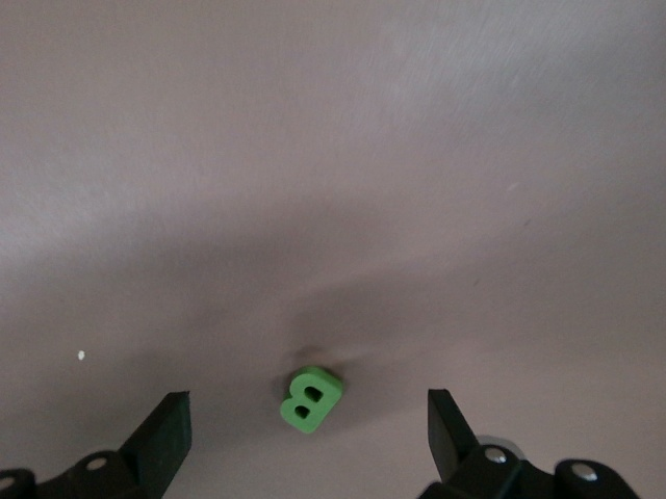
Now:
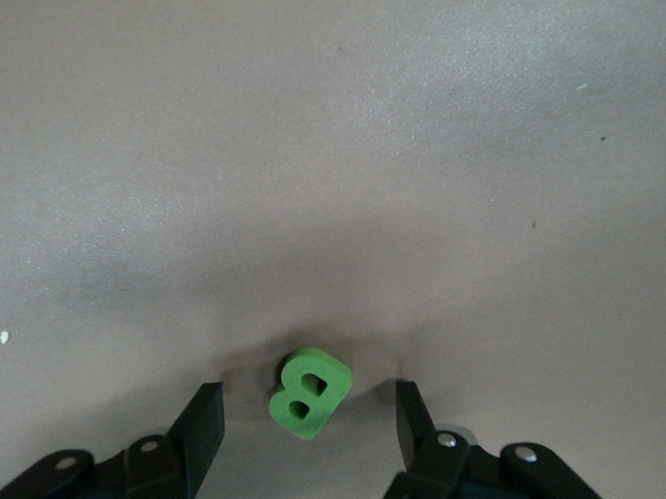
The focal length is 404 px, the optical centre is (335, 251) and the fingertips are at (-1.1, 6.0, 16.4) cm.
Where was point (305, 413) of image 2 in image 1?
[306, 414]
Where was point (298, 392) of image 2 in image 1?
[301, 399]
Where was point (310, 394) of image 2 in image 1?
[310, 401]
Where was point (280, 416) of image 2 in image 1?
[288, 416]
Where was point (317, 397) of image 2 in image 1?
[316, 403]
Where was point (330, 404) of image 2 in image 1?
[325, 408]
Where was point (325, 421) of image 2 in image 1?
[321, 420]
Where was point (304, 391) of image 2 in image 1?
[306, 399]
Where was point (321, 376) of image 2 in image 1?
[318, 388]
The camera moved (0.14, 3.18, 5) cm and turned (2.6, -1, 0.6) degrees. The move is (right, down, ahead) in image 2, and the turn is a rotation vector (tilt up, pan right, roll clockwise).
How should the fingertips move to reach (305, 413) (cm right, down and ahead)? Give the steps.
In image 1: (306, 414)
Lens distortion: small
With the camera's turn undone = (306, 414) rotated by (-2.6, 1, -0.6) degrees = (314, 436)
Shift in y = 436 - 413 = 23 px
Pixels from centre = 436 - 251 = 185 px
Depth = (focal length × move down - pixels from centre × move ahead) / shift = (404 × 3.18 - 185 × 5) / 23 = (1284.72 - 925) / 23 = 359.72 / 23 = 15.6 cm
Right of the camera = (x - centre x) × depth / focal length = (305 - 335) × 15.6 / 404 = -1.2 cm
Down from the camera = (y - centre y) × depth / focal length = (413 - 251) × 15.6 / 404 = 6.3 cm
From the fingertips = (right, down, depth) - fingertips = (-1.2, 6.3, 15.6) - (-1.1, 6.0, 16.4) = (-0.1, 0.3, -0.8) cm
Would the fingertips close on that exact spot? yes
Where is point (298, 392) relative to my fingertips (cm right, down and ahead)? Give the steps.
In image 1: (301, 399)
Lens distortion: small
With the camera's turn undone = (301, 399) rotated by (-2.6, 1, -0.6) degrees = (309, 420)
Shift in y = 420 - 392 = 28 px
Pixels from centre = 420 - 251 = 169 px
Depth = (focal length × move down - pixels from centre × move ahead) / shift = (404 × 3.18 - 169 × 5) / 28 = (1284.72 - 845) / 28 = 439.72 / 28 = 15.7 cm
Right of the camera = (x - centre x) × depth / focal length = (298 - 335) × 15.7 / 404 = -1.4 cm
Down from the camera = (y - centre y) × depth / focal length = (392 - 251) × 15.7 / 404 = 5.5 cm
From the fingertips = (right, down, depth) - fingertips = (-1.4, 5.5, 15.7) - (-1.1, 6.0, 16.4) = (-0.3, -0.5, -0.7) cm
Would the fingertips close on that exact spot? yes
